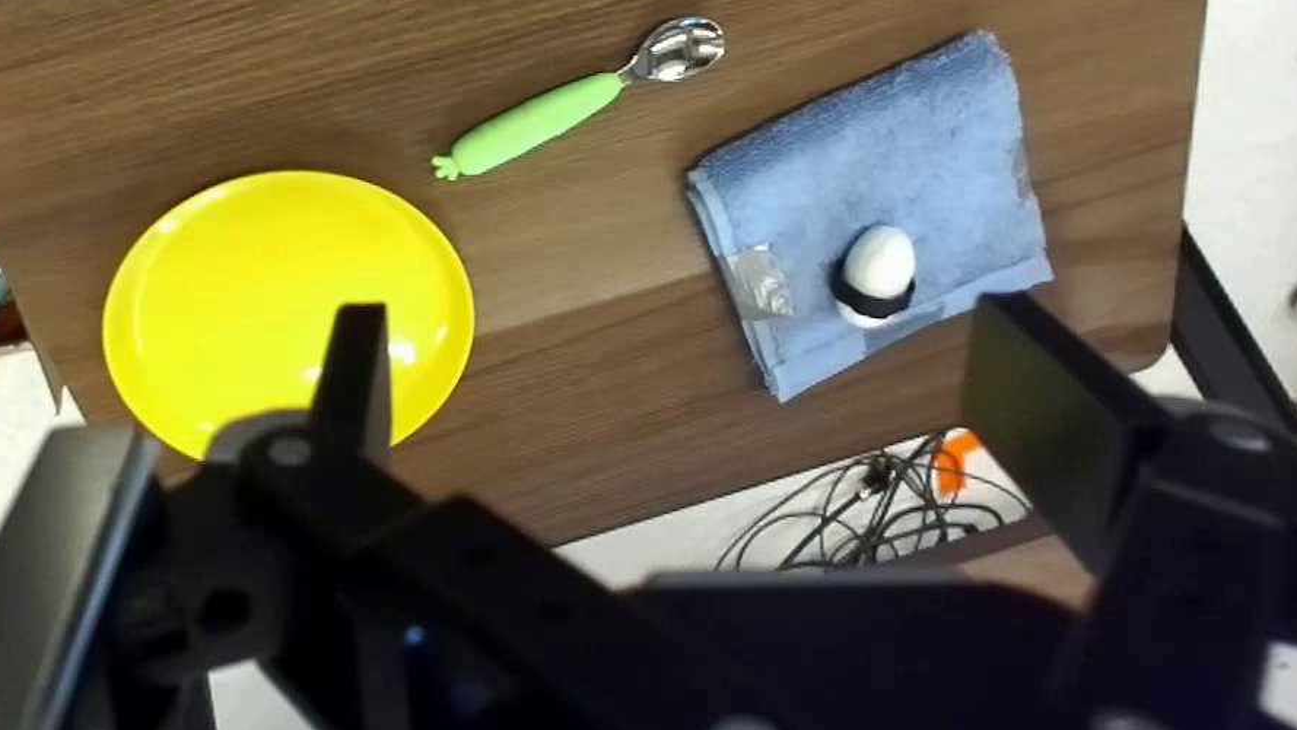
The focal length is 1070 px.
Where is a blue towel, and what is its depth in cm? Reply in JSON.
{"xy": [870, 159], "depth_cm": 55.2}
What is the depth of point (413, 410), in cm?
58.7
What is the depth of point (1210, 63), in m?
1.515
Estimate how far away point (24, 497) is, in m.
0.104
